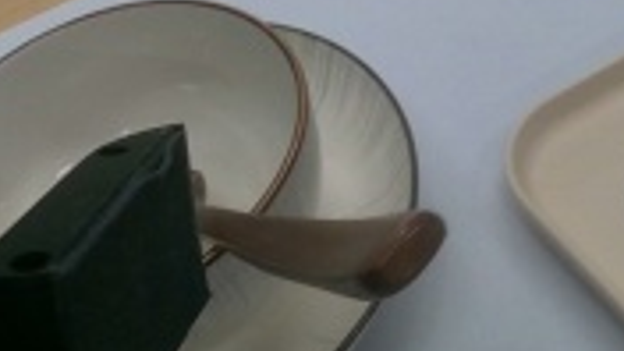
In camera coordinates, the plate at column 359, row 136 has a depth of 267 mm.
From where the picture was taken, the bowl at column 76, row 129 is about 259 mm away.
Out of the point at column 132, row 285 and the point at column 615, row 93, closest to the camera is the point at column 132, row 285.
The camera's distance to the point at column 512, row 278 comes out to 236 mm.
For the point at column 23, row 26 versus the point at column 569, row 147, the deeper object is the point at column 23, row 26.
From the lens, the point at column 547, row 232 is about 232 mm away.
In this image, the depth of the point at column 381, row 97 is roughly 259 mm.
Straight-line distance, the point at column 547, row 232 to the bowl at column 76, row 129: 154 mm.
